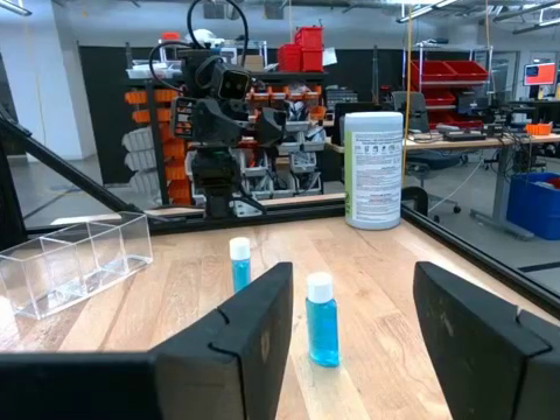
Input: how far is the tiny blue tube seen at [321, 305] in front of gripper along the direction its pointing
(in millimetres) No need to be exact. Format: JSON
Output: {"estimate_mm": 189}
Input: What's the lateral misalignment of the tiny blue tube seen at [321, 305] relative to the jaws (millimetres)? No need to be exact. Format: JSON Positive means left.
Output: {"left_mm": 7}
